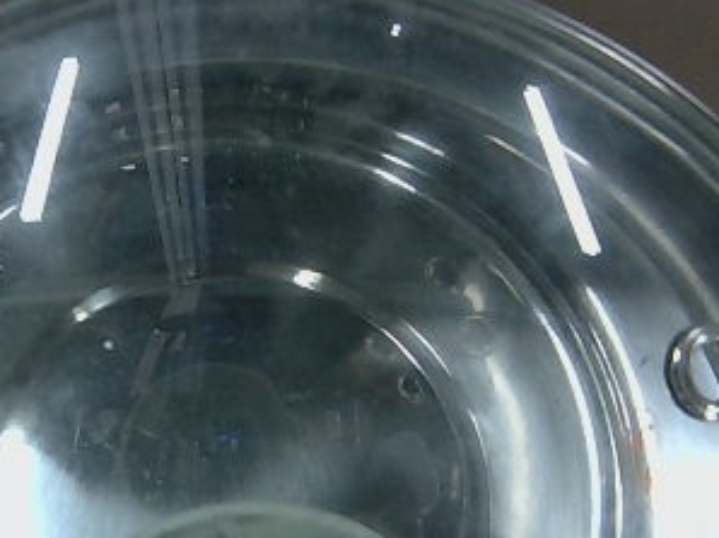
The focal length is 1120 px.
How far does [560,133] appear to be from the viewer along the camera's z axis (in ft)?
0.676

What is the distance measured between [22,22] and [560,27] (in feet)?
0.295

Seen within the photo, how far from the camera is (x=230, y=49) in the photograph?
0.199 metres

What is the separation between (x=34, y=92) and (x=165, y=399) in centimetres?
8.3

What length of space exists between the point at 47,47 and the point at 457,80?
7.2 cm

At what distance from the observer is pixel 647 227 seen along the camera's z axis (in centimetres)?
21.1

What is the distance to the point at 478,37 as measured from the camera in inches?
7.77

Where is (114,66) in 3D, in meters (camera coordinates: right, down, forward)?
(-0.043, -0.036, 0.197)

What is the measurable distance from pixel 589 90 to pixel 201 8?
6.7 cm

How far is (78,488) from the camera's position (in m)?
0.244

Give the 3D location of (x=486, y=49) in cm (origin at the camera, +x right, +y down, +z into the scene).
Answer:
(2.1, -3.7, 19.8)

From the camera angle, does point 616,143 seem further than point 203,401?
No

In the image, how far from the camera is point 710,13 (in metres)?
0.338

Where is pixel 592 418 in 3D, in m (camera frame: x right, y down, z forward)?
(0.048, 0.031, 0.242)

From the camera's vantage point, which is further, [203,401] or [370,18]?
[203,401]

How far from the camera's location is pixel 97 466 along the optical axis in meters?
0.246

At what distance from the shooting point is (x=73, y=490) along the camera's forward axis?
0.800 feet

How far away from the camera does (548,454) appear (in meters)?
0.252

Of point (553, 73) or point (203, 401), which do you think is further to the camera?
point (203, 401)

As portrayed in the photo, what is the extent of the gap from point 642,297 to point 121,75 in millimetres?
106
